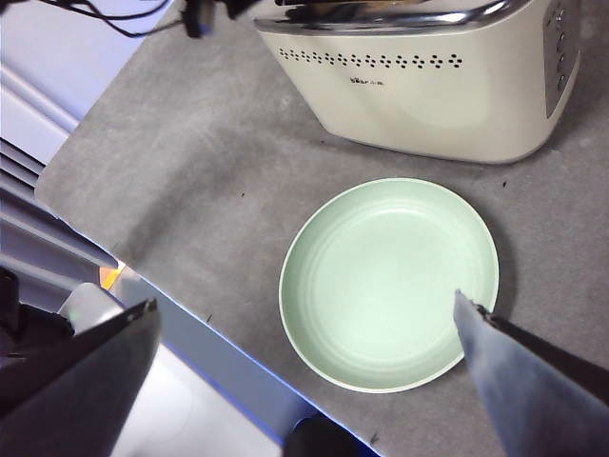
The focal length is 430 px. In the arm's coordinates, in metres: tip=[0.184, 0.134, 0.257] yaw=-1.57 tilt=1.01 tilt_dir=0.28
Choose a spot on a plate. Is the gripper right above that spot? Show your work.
Plate: at (377, 264)
Spot straight below the gripper: (443, 430)
Offset right in the picture ≈ -0.037 m
Offset up in the picture ≈ 0.146 m
Picture right, in the arm's axes = (cos(yaw), sin(yaw)) = (cos(-1.57), sin(-1.57)) = (0.001, -1.000)
Picture up, in the arm's axes = (-sin(yaw), cos(yaw)) = (1.000, 0.001)
Move = offset right · picture right + offset up · picture up = -0.037 · (0.001, -1.000) + 0.146 · (1.000, 0.001) = (0.146, 0.037) m
Goal = tip + move = (0.184, 0.134) + (0.146, 0.037) = (0.330, 0.171) m
Distance to move = √(0.146² + 0.037²) = 0.151 m
Lined up (within 0.02 m)? 0.151 ≥ 0.02, so no
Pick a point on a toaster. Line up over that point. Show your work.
Toaster: at (460, 80)
Spot straight below the gripper: (443, 430)
Offset right in the picture ≈ 0.067 m
Offset up in the picture ≈ 0.209 m
Picture right, in the arm's axes = (cos(yaw), sin(yaw)) = (cos(-1.57), sin(-1.57)) = (0.001, -1.000)
Picture up, in the arm's axes = (-sin(yaw), cos(yaw)) = (1.000, 0.001)
Move = offset right · picture right + offset up · picture up = 0.067 · (0.001, -1.000) + 0.209 · (1.000, 0.001) = (0.209, -0.067) m
Goal = tip + move = (0.184, 0.134) + (0.209, -0.067) = (0.393, 0.067) m
Distance to move = √(0.209² + (-0.067)²) = 0.219 m
Already lined up (within 0.02 m)? 0.219 ≥ 0.02, so no
